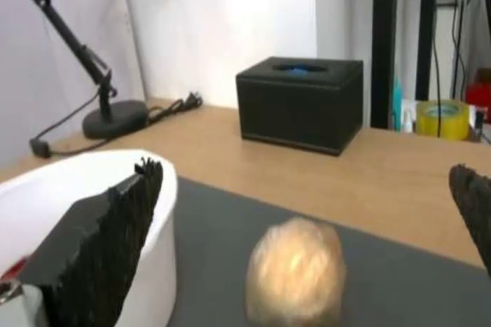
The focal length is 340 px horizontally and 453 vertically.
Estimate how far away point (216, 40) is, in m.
0.785
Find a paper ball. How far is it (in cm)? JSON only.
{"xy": [295, 279], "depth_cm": 28.2}
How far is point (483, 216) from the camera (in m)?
0.103
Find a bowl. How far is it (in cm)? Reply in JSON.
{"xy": [2, 230], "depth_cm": 35.1}
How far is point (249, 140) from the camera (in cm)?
65.2
